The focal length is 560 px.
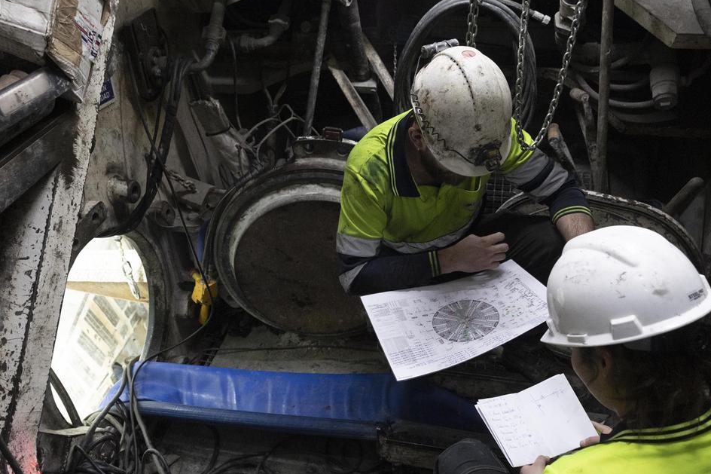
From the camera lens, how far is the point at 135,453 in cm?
276

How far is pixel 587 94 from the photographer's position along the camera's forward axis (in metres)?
3.49

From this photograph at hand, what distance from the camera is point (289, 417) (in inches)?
111

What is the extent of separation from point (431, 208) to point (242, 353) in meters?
1.75

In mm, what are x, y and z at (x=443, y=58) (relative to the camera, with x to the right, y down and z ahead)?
(326, -663, 2126)

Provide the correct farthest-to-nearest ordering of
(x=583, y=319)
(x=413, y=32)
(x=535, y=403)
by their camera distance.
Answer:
(x=413, y=32) > (x=535, y=403) > (x=583, y=319)

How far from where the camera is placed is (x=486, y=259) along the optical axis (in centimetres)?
233

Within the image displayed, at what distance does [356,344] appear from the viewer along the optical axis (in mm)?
3495

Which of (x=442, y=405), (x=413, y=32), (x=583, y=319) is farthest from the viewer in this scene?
(x=413, y=32)

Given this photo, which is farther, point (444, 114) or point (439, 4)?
point (439, 4)

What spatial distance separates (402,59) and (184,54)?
1.39m

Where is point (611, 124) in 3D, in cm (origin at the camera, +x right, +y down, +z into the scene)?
(171, -75, 384)

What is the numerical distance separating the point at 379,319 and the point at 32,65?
1464 mm

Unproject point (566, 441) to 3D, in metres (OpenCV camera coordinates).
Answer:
(0.72, 0.70, 1.91)

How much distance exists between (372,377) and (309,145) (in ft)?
4.16

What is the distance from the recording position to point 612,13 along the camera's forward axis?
267cm

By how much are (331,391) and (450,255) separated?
3.49 ft

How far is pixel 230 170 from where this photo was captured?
143 inches

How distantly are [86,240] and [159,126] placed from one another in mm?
1028

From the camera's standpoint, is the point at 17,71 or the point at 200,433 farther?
the point at 200,433

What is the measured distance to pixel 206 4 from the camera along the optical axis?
3390mm

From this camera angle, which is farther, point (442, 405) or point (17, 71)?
point (442, 405)

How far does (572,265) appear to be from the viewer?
1.45 m
